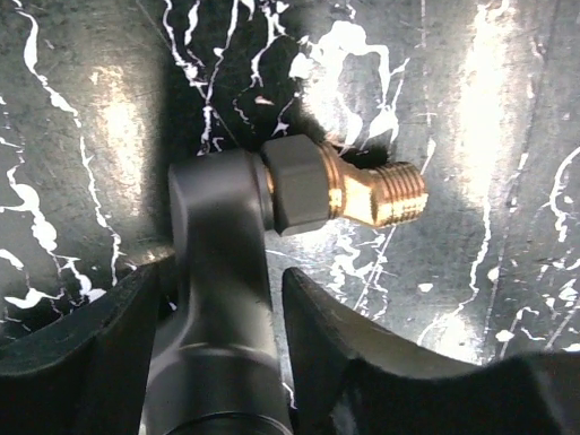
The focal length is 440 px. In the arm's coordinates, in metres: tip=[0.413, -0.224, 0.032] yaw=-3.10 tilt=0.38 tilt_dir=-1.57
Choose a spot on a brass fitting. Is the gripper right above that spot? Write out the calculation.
Brass fitting: at (386, 194)
Spot straight below the gripper: (219, 272)
Offset right in the image ≈ 0.051 m
Offset up in the image ≈ 0.030 m
Image right, in the arm's axes = (cos(yaw), sin(yaw)) = (cos(-3.10), sin(-3.10)) = (-0.999, -0.042)
Image up, in the arm's axes = (-sin(yaw), cos(yaw)) = (0.042, -0.999)
Move = offset right * image right + offset up * image up = 0.051 * (-0.999, -0.042) + 0.030 * (0.042, -0.999) = (-0.050, -0.032) m
New position = tip + move = (0.413, -0.224) + (-0.050, -0.032) = (0.363, -0.256) m
Distance to move = sqrt((-0.050)^2 + (-0.032)^2) = 0.059 m
Lined up (within 0.02 m)? 0.059 >= 0.02, so no
